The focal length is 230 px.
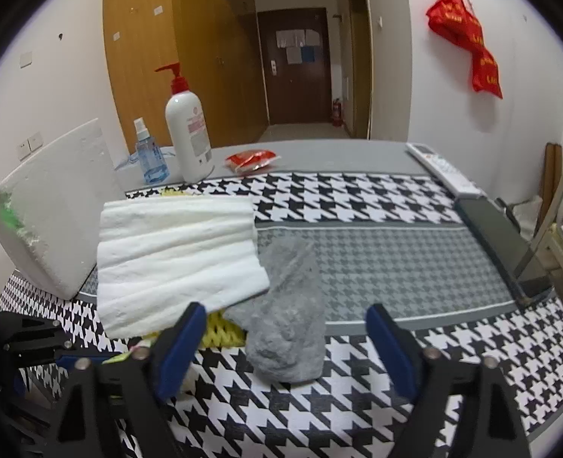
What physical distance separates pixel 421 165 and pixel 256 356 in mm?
389

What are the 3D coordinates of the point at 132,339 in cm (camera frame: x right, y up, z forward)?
(-12.4, -8.8, 14.5)

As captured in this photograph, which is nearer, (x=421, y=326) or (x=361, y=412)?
(x=361, y=412)

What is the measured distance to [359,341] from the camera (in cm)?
13.4

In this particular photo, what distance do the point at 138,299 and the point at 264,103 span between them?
12.498 ft

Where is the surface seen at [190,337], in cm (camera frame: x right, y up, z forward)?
(-4.0, -4.6, 8.6)

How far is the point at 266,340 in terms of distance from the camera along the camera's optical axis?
4.00 inches

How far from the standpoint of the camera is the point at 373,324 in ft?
0.315

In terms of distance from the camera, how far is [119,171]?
51.2cm

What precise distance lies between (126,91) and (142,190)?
4.533 feet

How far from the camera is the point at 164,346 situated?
0.237 feet

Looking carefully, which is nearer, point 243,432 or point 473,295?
point 243,432

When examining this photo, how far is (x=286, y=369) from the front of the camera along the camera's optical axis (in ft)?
0.339

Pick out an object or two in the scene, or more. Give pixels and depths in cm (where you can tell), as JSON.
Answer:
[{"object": "red packet", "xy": [251, 160], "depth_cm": 33.6}, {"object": "folded white towel", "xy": [176, 258], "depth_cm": 14.1}, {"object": "white foam board", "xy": [55, 212]}, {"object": "spray bottle", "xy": [149, 156], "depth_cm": 36.0}, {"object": "grey fuzzy sock", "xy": [285, 333], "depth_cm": 10.4}, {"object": "remote", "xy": [443, 167], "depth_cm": 28.8}]

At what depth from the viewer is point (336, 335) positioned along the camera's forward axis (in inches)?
5.51

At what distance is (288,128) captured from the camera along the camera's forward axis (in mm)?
3325

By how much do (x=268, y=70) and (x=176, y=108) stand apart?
360.7cm

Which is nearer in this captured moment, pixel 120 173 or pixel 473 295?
pixel 473 295
